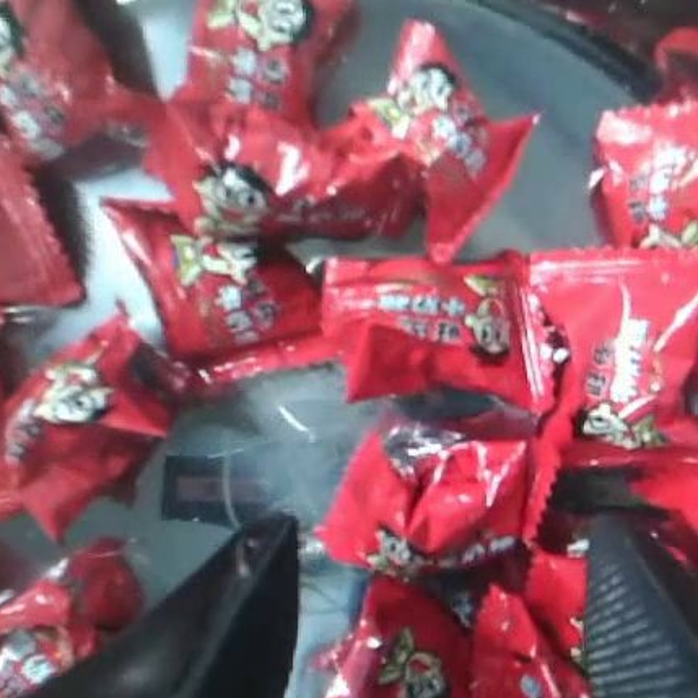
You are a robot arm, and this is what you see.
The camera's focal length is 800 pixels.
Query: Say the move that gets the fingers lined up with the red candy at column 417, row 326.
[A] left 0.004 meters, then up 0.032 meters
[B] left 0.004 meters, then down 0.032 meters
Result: A
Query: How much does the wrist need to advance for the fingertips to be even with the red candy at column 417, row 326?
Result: 0.020 meters.
